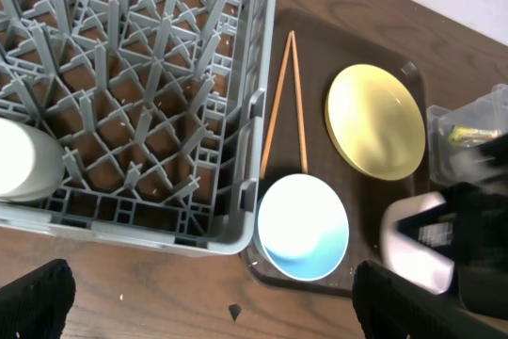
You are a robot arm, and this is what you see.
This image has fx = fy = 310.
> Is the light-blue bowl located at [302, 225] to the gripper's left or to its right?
right
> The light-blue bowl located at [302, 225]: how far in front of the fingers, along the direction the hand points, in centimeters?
about 24.9cm
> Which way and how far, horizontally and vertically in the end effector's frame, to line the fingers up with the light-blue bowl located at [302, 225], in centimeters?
11.9cm right, 16.3cm down
